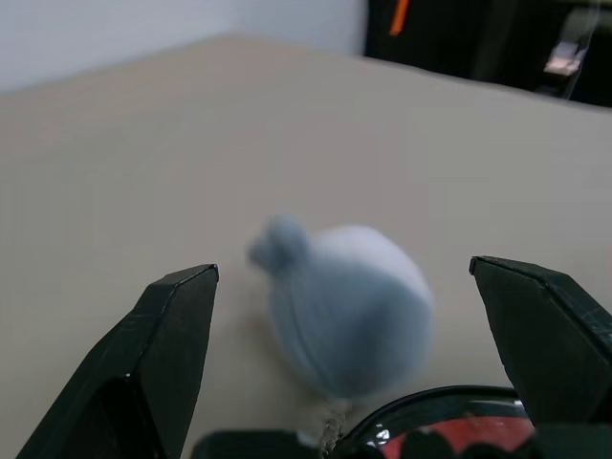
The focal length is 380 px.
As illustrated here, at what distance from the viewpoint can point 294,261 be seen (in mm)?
134

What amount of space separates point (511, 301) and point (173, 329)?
75 mm

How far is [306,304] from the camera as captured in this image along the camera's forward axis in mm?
128

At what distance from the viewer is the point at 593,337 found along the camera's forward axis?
0.208ft

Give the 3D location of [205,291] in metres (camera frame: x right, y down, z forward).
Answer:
(-0.026, 0.015, 0.096)

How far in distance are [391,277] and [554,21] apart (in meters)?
1.07

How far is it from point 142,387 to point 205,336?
1.26 inches

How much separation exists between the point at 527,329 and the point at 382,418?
0.233 feet

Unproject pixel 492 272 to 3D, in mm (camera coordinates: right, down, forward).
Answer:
(48, 10, 96)

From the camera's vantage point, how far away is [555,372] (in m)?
0.07

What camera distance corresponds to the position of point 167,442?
0.218 feet

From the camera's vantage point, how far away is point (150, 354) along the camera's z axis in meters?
0.06

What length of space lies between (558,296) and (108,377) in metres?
0.08

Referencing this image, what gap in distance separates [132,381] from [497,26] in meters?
1.04

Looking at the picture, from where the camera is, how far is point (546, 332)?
0.07 m

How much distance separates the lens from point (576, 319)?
0.218 ft

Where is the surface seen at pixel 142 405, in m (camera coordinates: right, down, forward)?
(-0.027, 0.029, 0.061)

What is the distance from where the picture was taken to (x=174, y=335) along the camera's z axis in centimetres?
7.4
